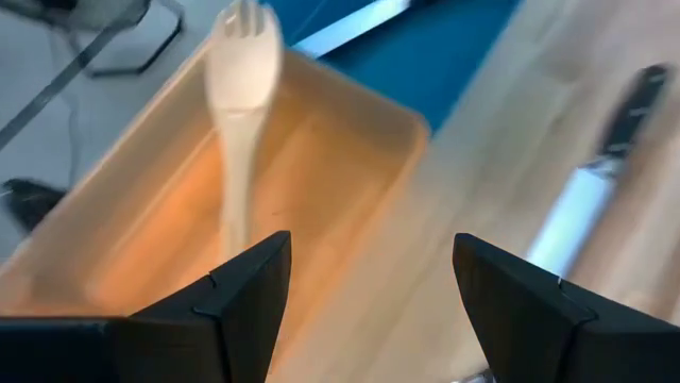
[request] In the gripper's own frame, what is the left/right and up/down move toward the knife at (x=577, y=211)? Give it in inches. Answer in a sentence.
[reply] Go 6.6 inches to the right and 1.8 inches down.
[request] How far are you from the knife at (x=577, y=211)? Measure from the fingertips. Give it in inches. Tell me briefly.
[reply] roughly 8.9 inches
